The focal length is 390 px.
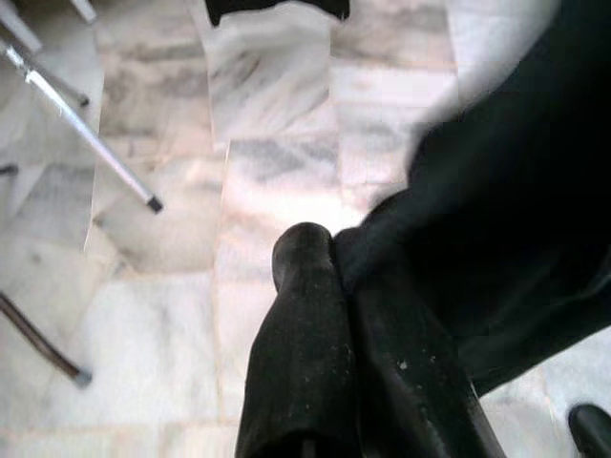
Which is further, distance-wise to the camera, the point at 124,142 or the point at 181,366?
the point at 124,142

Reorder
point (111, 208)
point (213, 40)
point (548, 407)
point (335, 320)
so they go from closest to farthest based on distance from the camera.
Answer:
point (335, 320), point (548, 407), point (111, 208), point (213, 40)

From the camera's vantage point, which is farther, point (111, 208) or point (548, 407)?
point (111, 208)

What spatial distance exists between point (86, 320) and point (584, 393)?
0.958 metres

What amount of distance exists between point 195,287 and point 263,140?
15.27 inches

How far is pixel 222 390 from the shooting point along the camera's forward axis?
732 millimetres

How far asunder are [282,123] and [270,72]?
0.179 metres

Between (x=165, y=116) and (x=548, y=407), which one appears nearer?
(x=548, y=407)

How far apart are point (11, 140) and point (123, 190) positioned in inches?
16.59

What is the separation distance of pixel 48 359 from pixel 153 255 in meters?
0.273

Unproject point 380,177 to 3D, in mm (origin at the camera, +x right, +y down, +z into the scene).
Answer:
(161, -113, 868)

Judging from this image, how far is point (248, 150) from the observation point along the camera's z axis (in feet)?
3.102

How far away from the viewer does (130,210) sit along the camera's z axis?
3.014 feet

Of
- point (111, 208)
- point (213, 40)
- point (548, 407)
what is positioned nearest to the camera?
point (548, 407)

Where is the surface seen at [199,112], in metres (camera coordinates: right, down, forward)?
(-0.288, -0.307, 1.017)

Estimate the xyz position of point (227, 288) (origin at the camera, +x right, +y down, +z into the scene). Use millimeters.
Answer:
(-169, 126, 811)

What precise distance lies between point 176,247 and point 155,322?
0.165 meters

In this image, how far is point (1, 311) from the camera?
708mm

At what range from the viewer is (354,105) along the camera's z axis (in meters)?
0.957

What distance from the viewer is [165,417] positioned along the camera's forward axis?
0.726 meters

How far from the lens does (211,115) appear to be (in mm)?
1006

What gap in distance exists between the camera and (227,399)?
725 mm

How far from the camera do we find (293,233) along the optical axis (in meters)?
0.096
